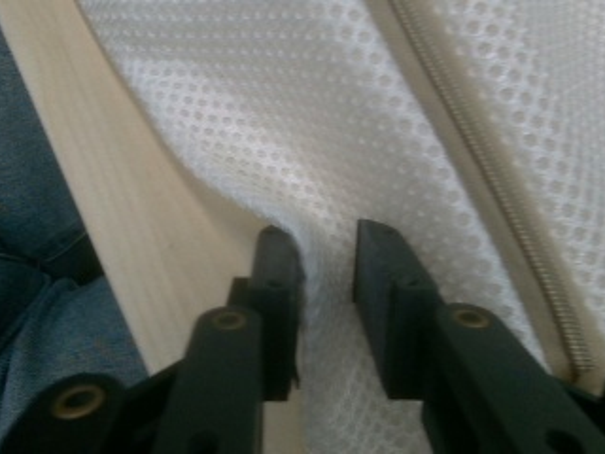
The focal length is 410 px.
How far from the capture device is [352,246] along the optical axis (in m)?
0.094

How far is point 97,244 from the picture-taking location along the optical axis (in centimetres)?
10.6

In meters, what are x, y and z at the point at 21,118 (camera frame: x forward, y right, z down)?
(0.190, -0.134, -0.052)

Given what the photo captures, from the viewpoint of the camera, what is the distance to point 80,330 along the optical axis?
0.183 meters

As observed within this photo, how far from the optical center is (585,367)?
0.087m

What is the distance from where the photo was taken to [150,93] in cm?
10.1

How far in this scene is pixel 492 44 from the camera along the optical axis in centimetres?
9.2

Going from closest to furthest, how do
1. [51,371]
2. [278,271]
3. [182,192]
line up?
[278,271] < [182,192] < [51,371]

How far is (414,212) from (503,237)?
19mm

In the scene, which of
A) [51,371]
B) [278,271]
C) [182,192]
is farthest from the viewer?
[51,371]

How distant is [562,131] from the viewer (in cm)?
9.1

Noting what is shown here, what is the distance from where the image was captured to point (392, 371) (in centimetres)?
7.3

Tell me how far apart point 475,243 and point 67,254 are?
8.20 inches

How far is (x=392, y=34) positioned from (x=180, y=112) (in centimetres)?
5.2

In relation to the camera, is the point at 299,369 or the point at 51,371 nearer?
the point at 299,369

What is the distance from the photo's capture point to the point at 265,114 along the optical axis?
9.6 centimetres

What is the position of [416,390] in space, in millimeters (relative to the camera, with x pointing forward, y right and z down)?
(73, 20, 29)

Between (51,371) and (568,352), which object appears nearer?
(568,352)

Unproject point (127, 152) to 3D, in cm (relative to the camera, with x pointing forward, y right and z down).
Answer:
(10.7, -4.6, -2.0)

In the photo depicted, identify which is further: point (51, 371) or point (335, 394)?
point (51, 371)

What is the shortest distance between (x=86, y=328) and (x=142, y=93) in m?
0.128

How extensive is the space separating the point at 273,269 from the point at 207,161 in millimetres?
34

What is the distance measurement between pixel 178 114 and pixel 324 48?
0.038m
